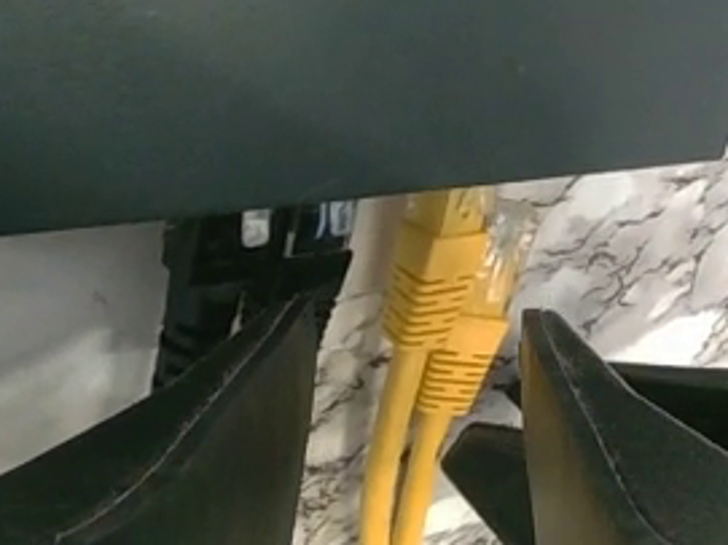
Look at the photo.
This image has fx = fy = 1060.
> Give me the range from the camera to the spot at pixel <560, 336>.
around 12.2 centimetres
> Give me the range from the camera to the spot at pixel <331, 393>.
around 19.2 centimetres
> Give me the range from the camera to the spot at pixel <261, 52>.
around 11.9 centimetres
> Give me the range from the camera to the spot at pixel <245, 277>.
around 14.5 centimetres
